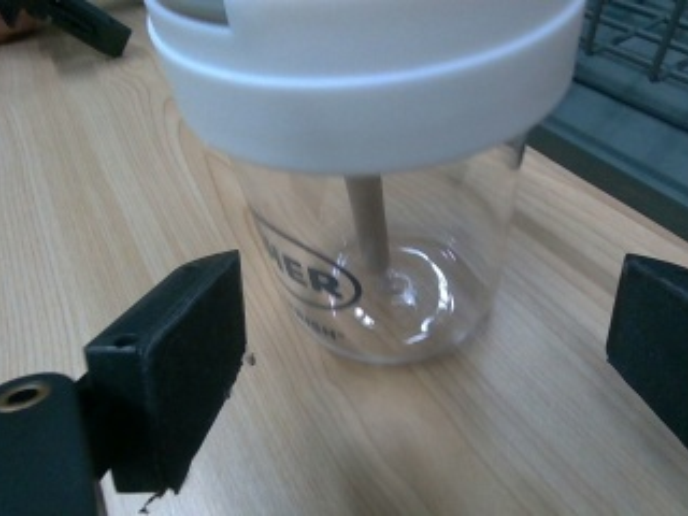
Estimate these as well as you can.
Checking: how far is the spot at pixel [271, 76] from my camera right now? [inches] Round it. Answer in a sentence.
In camera coordinates, the spot at pixel [271, 76] has a depth of 3 inches.
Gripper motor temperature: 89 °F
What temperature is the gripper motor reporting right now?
89 °F
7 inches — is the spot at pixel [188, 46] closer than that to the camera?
yep
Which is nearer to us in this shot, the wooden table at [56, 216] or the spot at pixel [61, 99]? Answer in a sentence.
Between the wooden table at [56, 216] and the spot at pixel [61, 99], the lens is nearest to the wooden table at [56, 216].
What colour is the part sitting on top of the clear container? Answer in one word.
White
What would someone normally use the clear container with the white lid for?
It is normally used to store something and keep it covered.
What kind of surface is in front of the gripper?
A light wood-grain surface
